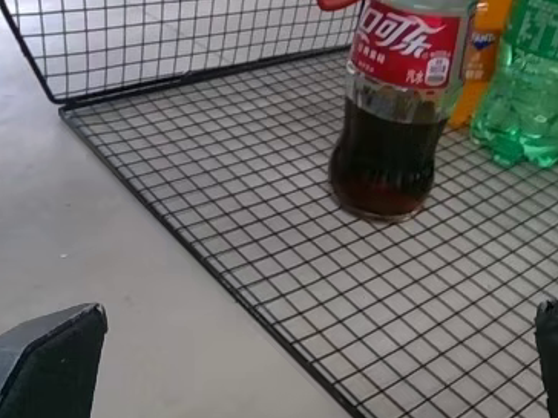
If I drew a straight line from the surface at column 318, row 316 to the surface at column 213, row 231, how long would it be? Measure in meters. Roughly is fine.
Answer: It's about 0.07 meters.
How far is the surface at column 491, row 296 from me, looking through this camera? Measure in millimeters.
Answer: Roughly 285 millimeters.
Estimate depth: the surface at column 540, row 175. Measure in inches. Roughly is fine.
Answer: It's 15 inches away.
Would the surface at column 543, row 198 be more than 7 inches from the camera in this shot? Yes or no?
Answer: Yes.
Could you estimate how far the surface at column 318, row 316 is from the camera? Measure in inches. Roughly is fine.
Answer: I'd estimate 10 inches.
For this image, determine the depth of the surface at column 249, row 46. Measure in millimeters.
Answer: Close to 482 millimeters.
